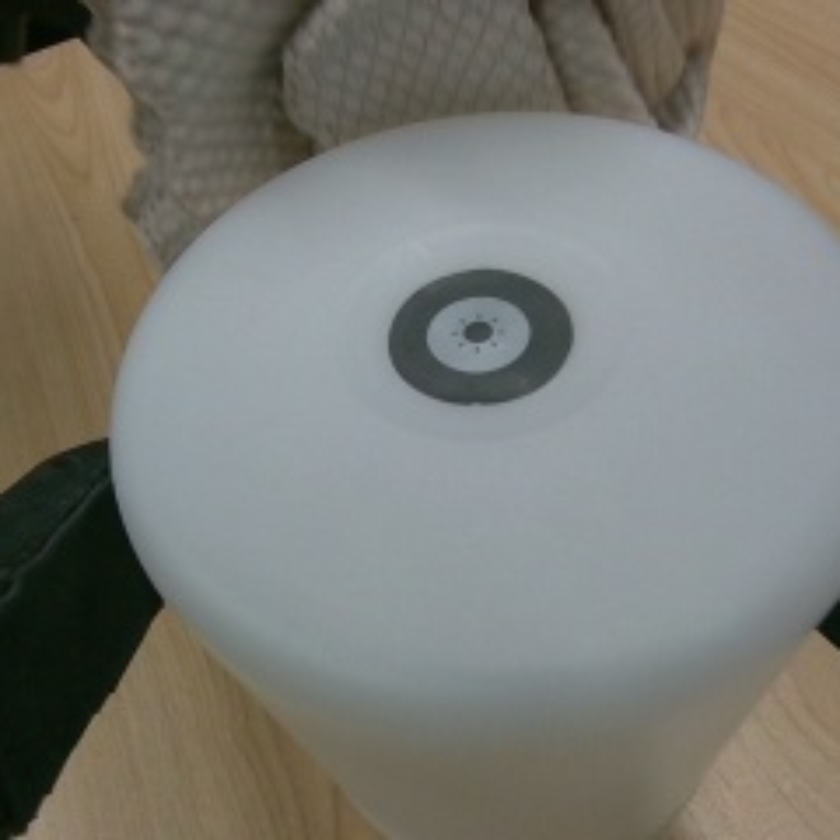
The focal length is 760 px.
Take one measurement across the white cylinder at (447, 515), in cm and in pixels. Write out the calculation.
Physical size ~ 6.6 cm
Opposite edges: (263, 701), (775, 188)
Apparent size = sqrt((775 - 263)**2 + (701 - 188)**2) = 725 px
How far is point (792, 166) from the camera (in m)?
0.270
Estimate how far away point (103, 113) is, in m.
0.360
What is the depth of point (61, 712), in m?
0.069
